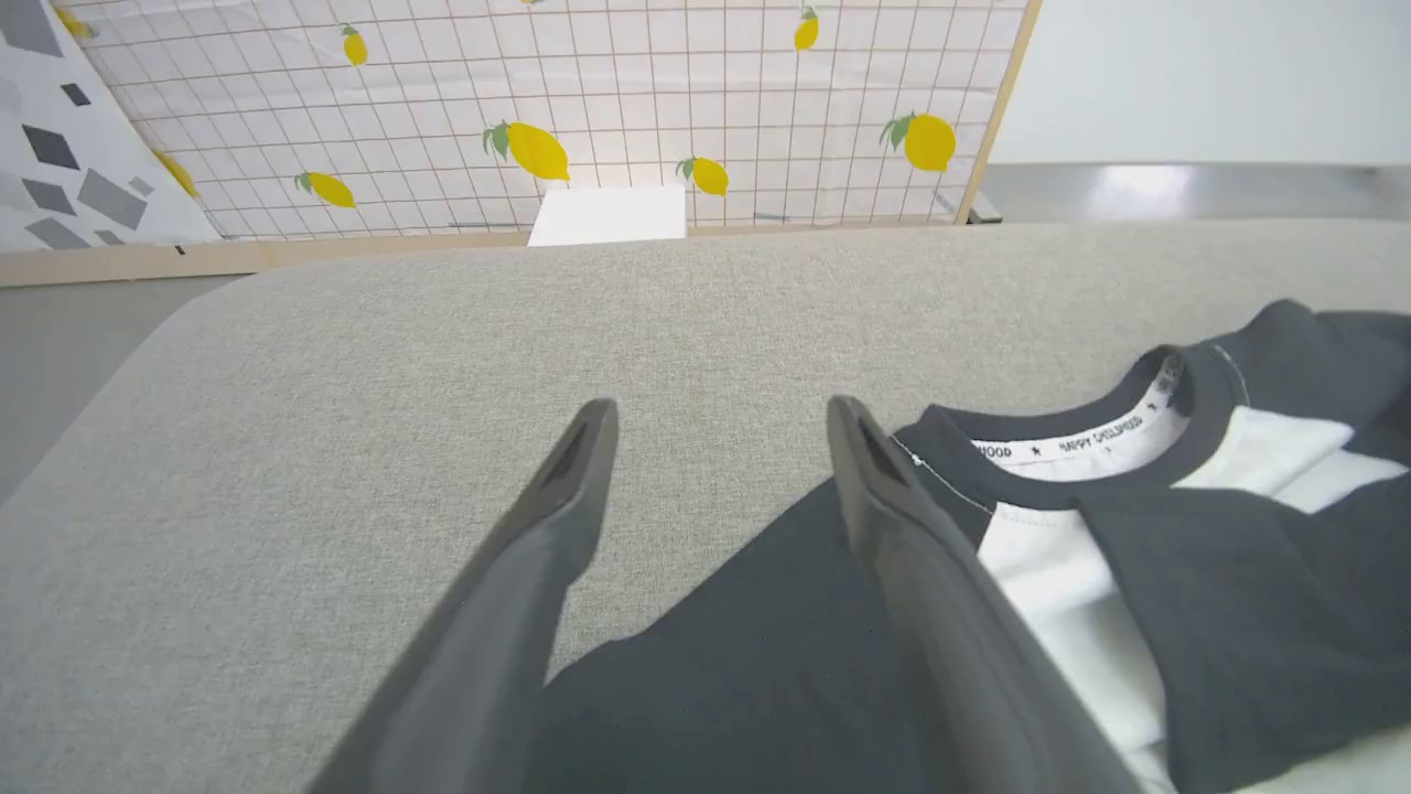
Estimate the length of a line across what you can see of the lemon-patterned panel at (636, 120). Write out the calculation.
Physical span ≈ 125.6 cm
Edges: (131, 120), (993, 120)
Span in pixels = 993 - 131 = 862 px
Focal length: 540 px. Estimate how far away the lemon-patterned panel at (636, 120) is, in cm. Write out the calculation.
Depth = focal length * physical span / span in pixels = 540 * 125.6 / 862 = 78.7 cm
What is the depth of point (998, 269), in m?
0.335
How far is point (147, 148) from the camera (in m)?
0.774
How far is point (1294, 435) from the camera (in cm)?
20.5
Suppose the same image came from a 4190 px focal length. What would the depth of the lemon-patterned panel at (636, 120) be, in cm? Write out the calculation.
Depth = focal length * physical span / span in pixels = 4190 * 125.6 / 862 = 610.5 cm
